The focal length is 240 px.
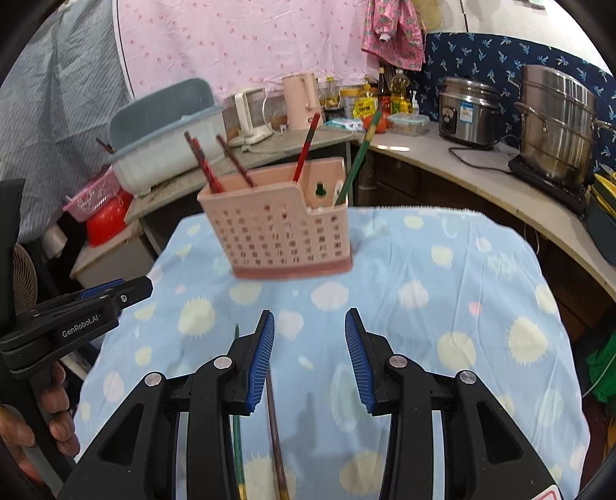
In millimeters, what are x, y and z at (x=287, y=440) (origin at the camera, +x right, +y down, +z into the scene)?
(-22, 177, 183)

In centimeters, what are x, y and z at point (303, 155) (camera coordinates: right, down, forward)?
(-0.8, -12.7, 27.6)

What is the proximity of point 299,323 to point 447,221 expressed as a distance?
0.303 m

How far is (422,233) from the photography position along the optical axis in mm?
353

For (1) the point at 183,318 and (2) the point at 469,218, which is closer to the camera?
(1) the point at 183,318

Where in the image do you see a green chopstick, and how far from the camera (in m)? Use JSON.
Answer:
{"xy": [238, 423], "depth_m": 0.199}

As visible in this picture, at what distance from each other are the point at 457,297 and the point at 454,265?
50mm

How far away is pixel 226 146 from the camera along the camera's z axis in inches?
11.39

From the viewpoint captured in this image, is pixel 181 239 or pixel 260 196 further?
pixel 181 239

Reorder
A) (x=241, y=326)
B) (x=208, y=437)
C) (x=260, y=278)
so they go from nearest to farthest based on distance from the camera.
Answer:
(x=208, y=437)
(x=241, y=326)
(x=260, y=278)

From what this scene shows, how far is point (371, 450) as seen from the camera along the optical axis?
0.164m

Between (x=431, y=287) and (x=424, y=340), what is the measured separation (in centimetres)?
8.5

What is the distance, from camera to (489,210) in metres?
0.454

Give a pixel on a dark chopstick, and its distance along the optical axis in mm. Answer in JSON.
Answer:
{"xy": [275, 430], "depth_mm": 192}

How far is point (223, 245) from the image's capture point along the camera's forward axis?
1.074ft

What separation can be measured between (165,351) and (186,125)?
0.608 meters

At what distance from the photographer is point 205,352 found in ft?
0.885

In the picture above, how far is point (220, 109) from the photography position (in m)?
0.593

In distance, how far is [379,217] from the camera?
15.77 inches
